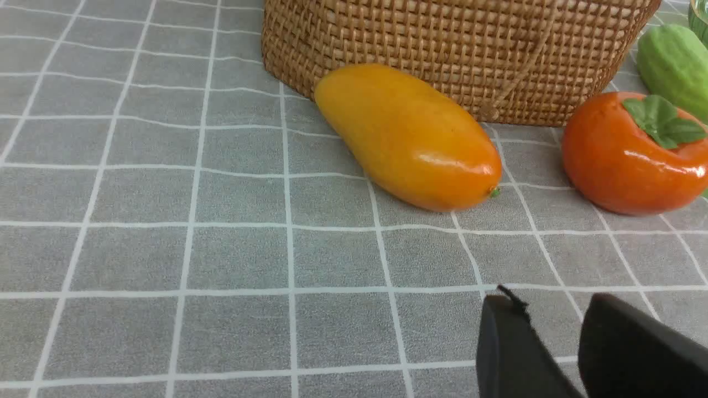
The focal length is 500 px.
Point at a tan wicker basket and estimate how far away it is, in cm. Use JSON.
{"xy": [442, 50], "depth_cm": 31.1}
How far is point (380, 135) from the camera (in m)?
0.28
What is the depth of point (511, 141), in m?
0.38
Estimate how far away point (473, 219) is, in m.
0.31
